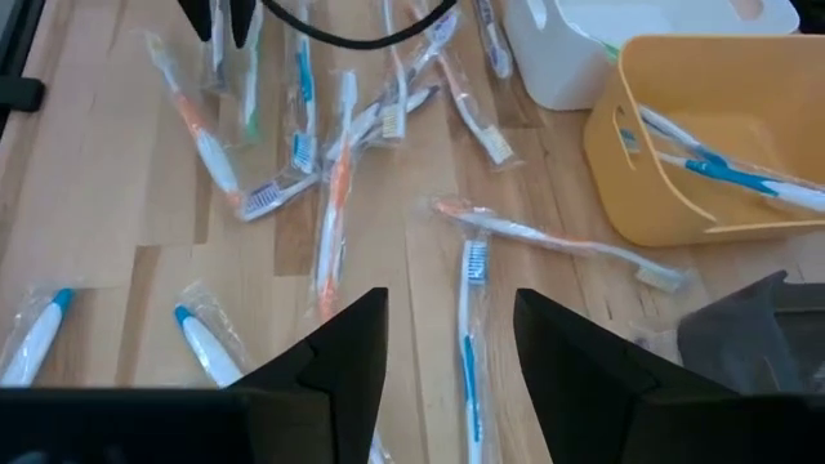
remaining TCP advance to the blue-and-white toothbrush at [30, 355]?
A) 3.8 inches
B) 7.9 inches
A)
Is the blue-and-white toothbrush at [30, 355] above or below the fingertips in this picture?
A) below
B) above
A)
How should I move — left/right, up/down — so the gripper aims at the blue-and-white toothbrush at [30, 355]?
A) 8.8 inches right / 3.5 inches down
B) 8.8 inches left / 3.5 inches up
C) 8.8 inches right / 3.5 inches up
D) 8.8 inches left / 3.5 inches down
D)
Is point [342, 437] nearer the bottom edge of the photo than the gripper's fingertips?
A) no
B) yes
B)
